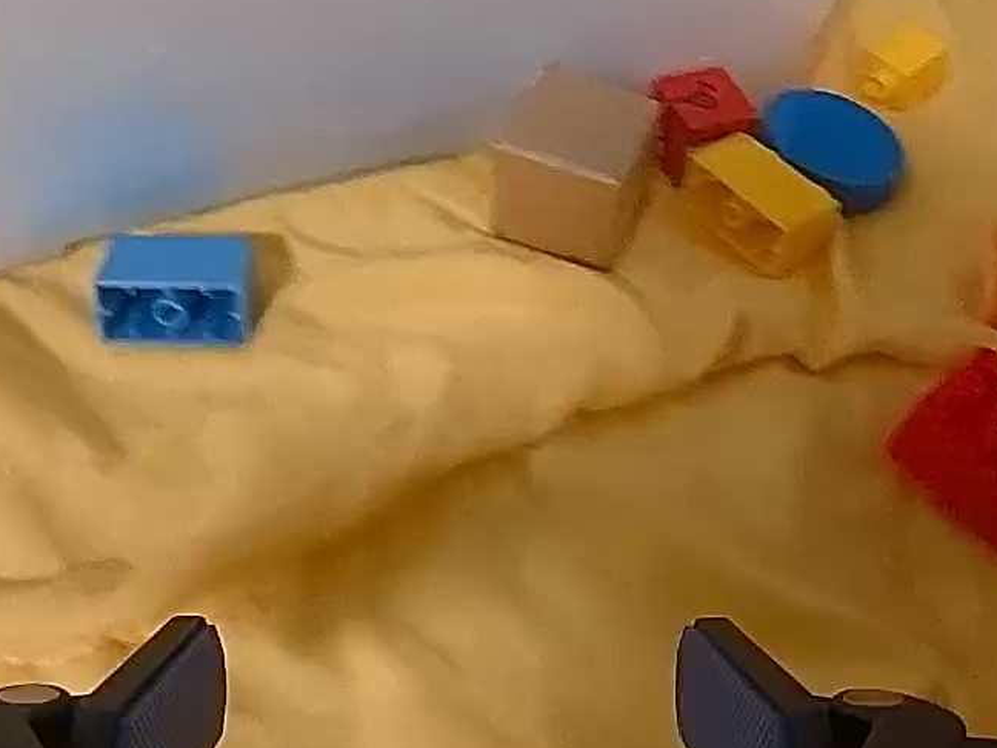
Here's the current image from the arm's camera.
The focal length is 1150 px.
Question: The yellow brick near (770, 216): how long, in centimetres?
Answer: 3.7 centimetres.

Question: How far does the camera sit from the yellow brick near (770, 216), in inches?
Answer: 9.6 inches.

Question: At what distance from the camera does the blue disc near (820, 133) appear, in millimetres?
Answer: 269 millimetres.

